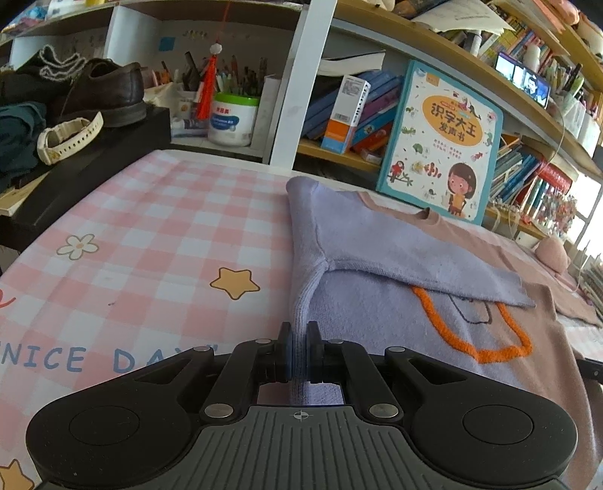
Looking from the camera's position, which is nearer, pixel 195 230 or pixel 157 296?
pixel 157 296

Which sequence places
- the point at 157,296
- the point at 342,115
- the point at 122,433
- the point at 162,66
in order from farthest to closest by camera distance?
the point at 162,66, the point at 342,115, the point at 157,296, the point at 122,433

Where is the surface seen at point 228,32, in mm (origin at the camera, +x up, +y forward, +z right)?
(579, 528, -189)

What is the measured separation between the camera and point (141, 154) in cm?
34.1

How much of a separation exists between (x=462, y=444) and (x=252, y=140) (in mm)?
546

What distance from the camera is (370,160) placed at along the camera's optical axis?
0.488m

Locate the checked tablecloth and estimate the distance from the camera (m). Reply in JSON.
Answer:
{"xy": [158, 241], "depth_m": 0.213}

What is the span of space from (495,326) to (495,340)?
0.074 feet

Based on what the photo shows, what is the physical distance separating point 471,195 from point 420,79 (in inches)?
9.76

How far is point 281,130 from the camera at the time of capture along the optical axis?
422mm

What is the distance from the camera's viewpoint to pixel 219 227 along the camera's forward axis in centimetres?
25.4

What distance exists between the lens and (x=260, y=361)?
0.300 feet

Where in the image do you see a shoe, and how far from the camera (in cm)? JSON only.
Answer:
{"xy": [102, 94], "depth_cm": 26.5}

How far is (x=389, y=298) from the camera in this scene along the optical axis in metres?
0.205

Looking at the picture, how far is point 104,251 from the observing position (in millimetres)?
183

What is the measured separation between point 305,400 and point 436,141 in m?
0.503

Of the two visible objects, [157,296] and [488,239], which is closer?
[157,296]

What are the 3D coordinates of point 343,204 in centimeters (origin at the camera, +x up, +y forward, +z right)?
(6.3, 31.3, 4.6)

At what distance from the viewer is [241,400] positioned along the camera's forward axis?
6.4cm
